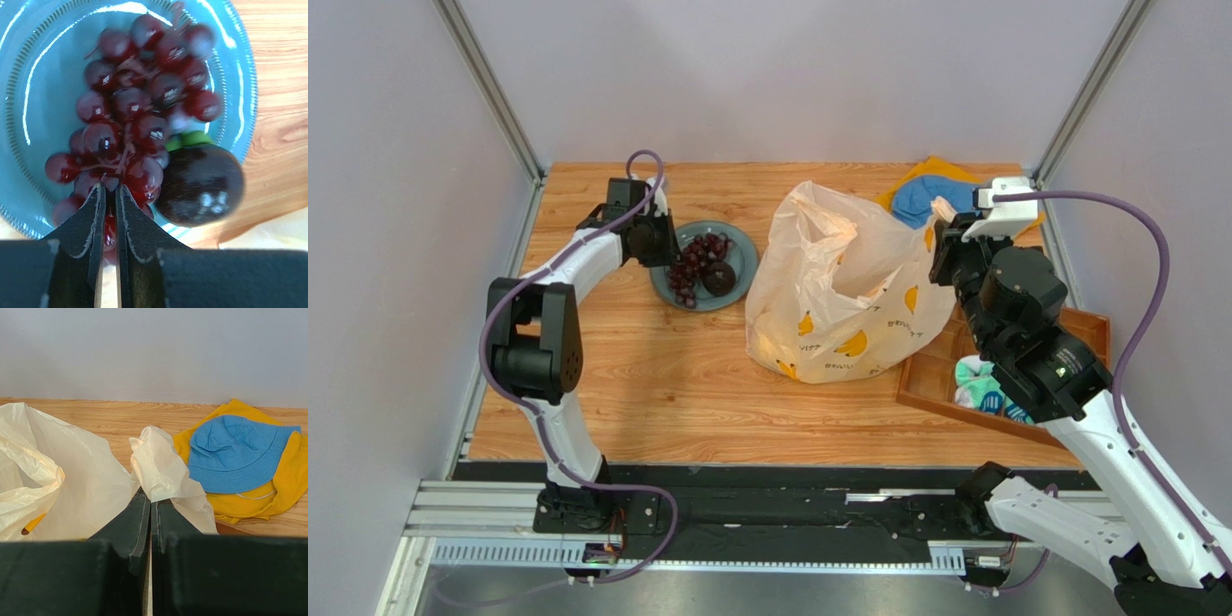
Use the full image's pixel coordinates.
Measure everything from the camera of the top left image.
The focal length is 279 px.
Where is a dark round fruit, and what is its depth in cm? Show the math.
Pixel: (199, 185)
Edges: (193, 226), (212, 141)
Size in the image = √((212 - 193)² + (226 - 141)²) = 87 px
Actual size ≈ 5.9 cm
Depth = focal length · actual size / size in the image = 279 · 5.9 / 87 = 18.9 cm
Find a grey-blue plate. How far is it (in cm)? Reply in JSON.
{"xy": [2, 115], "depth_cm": 17.4}
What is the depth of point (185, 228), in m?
0.247
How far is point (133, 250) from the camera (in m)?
0.068
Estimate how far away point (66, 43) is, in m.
0.183
